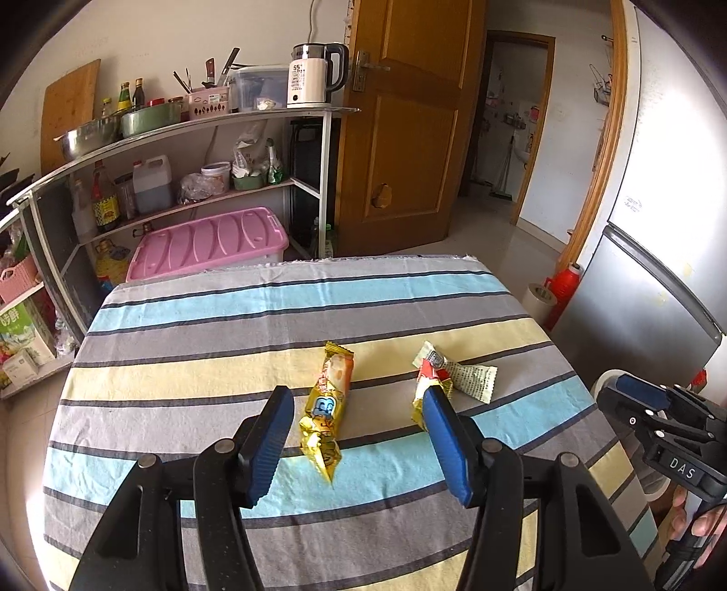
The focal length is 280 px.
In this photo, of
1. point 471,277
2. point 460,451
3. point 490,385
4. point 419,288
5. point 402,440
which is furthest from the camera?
point 471,277

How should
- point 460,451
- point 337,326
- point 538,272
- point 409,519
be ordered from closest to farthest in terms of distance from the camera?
point 460,451 → point 409,519 → point 337,326 → point 538,272

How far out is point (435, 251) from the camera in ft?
5.025

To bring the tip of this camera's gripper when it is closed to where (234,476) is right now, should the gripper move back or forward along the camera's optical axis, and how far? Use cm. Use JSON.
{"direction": "back", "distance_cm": 6.7}

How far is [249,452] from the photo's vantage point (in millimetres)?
71

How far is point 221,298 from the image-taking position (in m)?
0.299

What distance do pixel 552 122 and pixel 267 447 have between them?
269.3 centimetres

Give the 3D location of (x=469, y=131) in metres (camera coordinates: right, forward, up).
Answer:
(0.586, 1.180, 1.009)

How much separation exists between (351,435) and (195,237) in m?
0.886

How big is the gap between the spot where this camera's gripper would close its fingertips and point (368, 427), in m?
0.089

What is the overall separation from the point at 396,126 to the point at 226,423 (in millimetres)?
1223

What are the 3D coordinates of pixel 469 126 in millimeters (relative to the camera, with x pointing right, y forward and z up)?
(582, 1158, 1026)

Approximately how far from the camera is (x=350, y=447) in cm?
19.0

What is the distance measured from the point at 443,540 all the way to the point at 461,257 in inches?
15.46

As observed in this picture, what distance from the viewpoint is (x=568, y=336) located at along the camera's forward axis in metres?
0.664

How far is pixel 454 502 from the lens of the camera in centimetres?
16.0

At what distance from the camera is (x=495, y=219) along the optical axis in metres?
2.207

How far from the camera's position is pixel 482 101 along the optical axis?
78.96 inches

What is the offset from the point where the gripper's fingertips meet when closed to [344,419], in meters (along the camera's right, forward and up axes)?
(-0.012, 0.077, -0.044)

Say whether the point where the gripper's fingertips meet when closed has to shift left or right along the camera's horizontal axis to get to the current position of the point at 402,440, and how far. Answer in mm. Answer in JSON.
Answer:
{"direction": "right", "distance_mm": 32}

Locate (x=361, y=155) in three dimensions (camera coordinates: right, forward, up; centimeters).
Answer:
(0.3, 99.8, 66.0)

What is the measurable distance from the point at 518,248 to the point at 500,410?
6.522ft

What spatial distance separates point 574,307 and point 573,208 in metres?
1.754

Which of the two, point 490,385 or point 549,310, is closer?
point 490,385

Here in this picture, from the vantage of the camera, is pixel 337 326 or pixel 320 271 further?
pixel 320 271

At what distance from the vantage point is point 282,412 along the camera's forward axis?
10.1 centimetres
